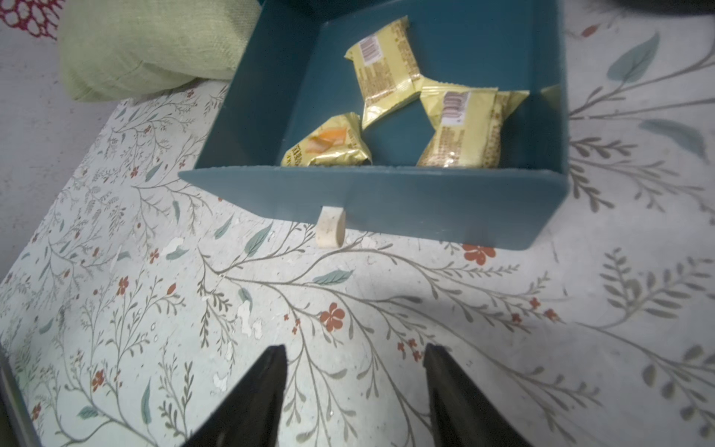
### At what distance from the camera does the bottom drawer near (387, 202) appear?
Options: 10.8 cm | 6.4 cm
10.8 cm

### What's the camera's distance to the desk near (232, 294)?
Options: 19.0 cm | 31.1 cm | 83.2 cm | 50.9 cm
19.0 cm

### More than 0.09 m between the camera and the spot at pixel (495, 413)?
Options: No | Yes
No

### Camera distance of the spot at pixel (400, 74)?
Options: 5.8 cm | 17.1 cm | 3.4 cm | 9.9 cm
17.1 cm

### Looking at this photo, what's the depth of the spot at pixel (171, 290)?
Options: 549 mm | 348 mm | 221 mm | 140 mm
221 mm

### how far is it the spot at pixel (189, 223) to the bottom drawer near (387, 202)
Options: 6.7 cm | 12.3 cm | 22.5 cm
22.5 cm

